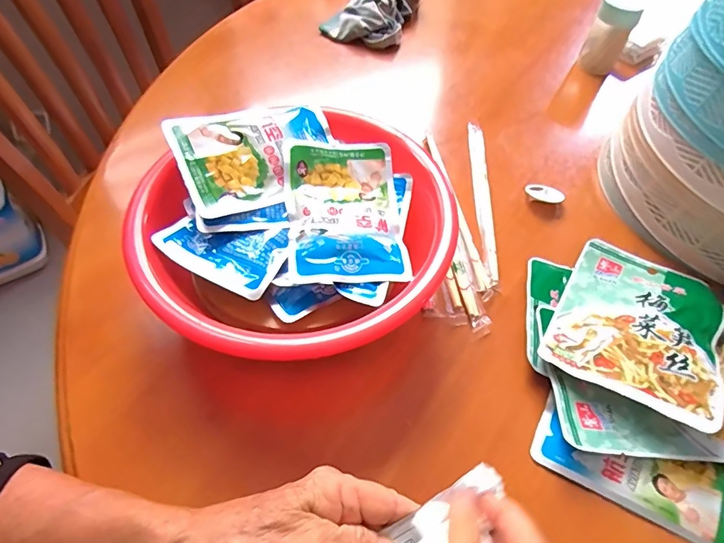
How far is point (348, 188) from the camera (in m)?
0.350
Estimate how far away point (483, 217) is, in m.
0.422
